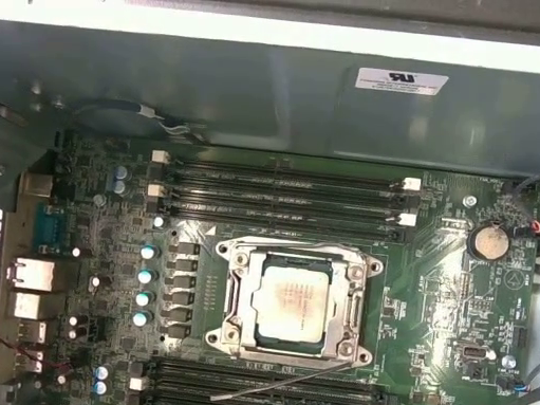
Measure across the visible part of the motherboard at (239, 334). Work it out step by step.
True size ≈ 30.4 cm
Edge pixels: (19, 318), (524, 355)
Size in the image = √((524 - 19)² + (355 - 318)²) = 506 px
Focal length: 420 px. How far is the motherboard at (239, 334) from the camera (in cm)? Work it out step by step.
Depth = focal length · true size / size in the image = 420 · 30.4 / 506 = 25.2 cm
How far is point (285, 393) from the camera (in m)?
0.26
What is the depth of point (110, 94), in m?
0.20
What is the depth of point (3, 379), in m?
0.24
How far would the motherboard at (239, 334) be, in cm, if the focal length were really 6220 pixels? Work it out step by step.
Depth = focal length · true size / size in the image = 6220 · 30.4 / 506 = 373.7 cm
